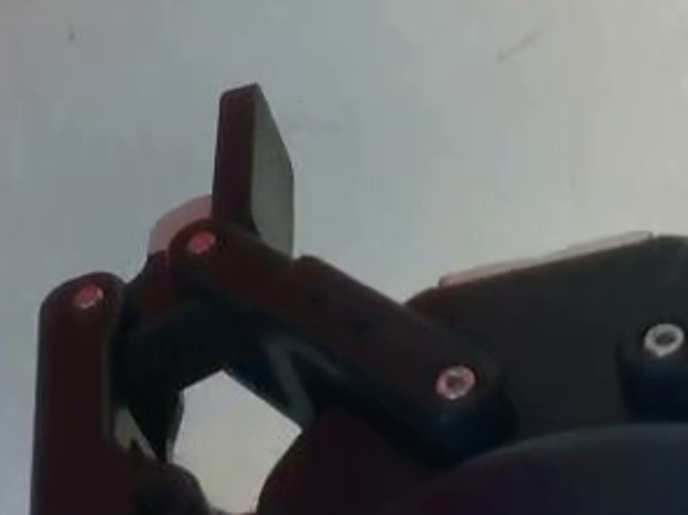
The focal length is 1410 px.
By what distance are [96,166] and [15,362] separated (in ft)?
0.304

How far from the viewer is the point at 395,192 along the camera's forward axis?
45.9cm

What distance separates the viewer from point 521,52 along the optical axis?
0.427 m

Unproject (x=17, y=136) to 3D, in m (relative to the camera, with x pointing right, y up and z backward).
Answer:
(-0.098, 0.036, -0.423)

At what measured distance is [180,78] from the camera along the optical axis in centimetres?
41.7

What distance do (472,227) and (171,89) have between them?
0.381 feet

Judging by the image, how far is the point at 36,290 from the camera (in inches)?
18.41

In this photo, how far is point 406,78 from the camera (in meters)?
0.428

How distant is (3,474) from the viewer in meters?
0.530

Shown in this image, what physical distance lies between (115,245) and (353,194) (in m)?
0.079

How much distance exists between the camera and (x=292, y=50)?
1.363ft

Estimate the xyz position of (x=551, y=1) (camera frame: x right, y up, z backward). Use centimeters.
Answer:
(6.1, 7.5, -41.5)

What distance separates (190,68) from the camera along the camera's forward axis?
0.415 m

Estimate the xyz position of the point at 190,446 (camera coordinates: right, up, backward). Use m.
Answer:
(-0.058, -0.071, -0.534)

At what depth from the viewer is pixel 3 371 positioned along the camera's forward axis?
1.615 ft

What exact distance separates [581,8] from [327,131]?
8.5 centimetres
